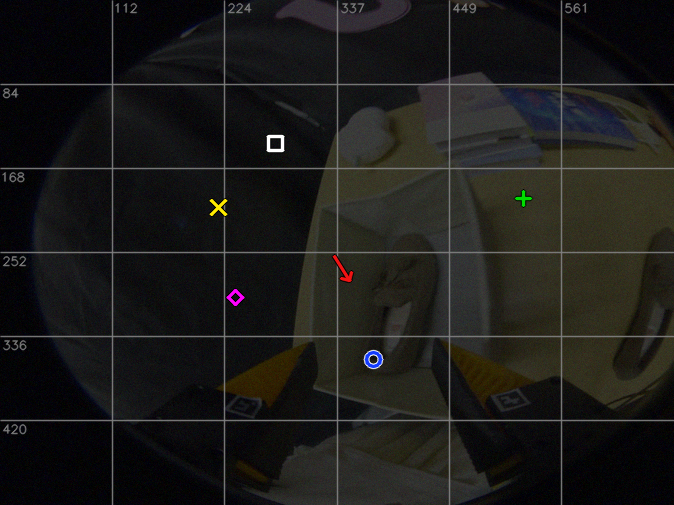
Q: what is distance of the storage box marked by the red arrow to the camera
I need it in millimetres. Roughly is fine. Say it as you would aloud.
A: Three hundred twenty-two millimetres.
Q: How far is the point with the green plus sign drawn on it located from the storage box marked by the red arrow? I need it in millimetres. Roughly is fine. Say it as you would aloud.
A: Three hundred five millimetres.
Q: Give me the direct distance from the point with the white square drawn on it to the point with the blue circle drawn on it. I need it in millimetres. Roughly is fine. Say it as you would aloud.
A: Seven hundred thirty-six millimetres.
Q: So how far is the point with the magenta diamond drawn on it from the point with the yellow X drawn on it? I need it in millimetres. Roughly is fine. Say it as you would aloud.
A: Two hundred eighty-two millimetres.
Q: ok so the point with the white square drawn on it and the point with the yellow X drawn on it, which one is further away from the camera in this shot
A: The point with the white square drawn on it.
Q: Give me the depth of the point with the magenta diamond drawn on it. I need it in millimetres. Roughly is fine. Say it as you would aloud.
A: Five hundred ninety-four millimetres.
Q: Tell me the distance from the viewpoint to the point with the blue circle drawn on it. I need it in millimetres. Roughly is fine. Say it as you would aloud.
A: Three hundred seven millimetres.
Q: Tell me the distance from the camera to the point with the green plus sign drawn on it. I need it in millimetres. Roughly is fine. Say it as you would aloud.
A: Two hundred fifty-six millimetres.
